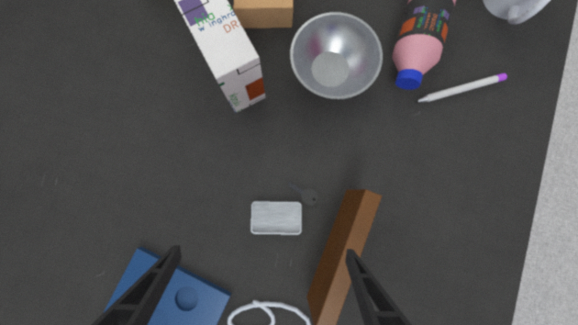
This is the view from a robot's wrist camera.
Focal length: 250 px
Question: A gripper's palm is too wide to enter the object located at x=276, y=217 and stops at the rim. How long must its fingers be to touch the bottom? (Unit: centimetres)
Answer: 0.8

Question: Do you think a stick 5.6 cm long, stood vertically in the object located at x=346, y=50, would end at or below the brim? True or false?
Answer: false

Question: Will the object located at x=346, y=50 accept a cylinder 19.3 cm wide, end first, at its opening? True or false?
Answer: false

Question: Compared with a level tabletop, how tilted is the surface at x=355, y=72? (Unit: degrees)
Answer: 38

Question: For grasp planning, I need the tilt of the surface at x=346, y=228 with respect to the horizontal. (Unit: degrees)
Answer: 90

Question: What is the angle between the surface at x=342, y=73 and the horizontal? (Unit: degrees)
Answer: 1

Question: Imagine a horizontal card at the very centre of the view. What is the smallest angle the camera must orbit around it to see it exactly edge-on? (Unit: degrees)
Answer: 83

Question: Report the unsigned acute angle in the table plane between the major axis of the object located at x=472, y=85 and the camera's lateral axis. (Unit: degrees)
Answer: 16

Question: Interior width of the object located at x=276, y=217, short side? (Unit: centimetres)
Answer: 3.8

